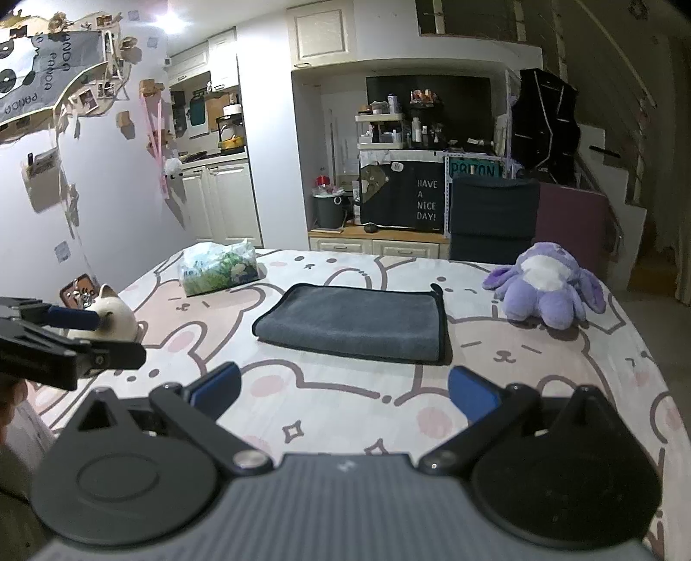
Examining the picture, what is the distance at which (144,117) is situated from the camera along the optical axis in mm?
944

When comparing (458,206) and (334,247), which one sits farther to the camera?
(334,247)

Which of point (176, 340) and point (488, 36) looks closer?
point (176, 340)

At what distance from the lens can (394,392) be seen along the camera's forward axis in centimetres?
40.3

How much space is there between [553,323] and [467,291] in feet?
0.654

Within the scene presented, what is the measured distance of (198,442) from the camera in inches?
2.37

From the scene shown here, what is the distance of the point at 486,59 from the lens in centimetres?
142.8

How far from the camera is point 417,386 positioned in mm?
408

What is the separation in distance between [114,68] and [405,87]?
1974 millimetres

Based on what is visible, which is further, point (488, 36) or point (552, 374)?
point (488, 36)

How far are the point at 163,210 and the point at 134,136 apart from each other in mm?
355

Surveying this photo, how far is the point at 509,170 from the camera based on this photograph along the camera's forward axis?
5.770 feet

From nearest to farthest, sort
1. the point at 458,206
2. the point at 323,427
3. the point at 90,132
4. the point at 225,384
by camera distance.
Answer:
1. the point at 225,384
2. the point at 323,427
3. the point at 90,132
4. the point at 458,206

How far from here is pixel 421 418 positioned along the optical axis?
0.362m

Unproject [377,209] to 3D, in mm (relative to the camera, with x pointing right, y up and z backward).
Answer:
(229, 605, -2291)

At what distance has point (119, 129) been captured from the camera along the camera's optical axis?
0.857m

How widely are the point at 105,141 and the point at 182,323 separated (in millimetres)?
848

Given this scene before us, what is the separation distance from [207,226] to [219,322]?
98.78 inches

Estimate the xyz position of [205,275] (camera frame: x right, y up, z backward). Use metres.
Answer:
(-0.301, 0.037, -0.647)

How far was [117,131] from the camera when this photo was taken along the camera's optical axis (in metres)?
0.852

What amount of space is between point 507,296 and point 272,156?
214.5 centimetres

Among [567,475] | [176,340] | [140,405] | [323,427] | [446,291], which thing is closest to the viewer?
[567,475]

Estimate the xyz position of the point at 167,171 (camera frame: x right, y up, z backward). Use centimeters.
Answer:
(-73.6, 49.9, -111.2)
